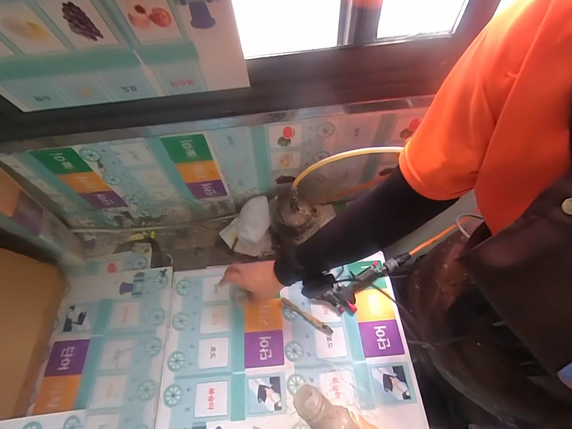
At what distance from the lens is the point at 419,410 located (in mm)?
578

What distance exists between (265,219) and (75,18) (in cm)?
49.0

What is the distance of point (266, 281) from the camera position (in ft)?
1.905

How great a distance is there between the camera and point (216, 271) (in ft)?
2.405

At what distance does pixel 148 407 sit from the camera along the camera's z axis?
605 mm

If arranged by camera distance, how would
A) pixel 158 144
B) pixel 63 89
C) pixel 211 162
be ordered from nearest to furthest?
pixel 63 89
pixel 158 144
pixel 211 162

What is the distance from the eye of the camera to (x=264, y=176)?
706mm

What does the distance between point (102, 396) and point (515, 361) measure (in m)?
0.763

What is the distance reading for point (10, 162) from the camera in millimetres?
589

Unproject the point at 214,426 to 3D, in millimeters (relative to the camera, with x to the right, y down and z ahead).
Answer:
(-145, 426, 580)

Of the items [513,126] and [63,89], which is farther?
[63,89]

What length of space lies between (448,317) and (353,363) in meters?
0.244

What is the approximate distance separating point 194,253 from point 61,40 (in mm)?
521

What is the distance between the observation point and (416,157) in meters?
0.339

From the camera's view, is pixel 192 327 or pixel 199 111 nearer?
pixel 199 111

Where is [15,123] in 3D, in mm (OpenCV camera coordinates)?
(-481, -161, 513)

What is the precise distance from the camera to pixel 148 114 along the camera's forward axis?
52.1 cm

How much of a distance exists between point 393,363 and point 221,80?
0.650 m

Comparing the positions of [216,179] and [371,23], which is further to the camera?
[216,179]

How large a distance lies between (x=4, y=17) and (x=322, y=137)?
0.502m

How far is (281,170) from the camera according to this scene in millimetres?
688

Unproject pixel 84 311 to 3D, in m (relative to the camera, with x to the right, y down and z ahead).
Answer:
(-0.499, 0.240, 0.715)

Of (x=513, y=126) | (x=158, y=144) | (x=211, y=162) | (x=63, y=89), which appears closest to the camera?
(x=513, y=126)
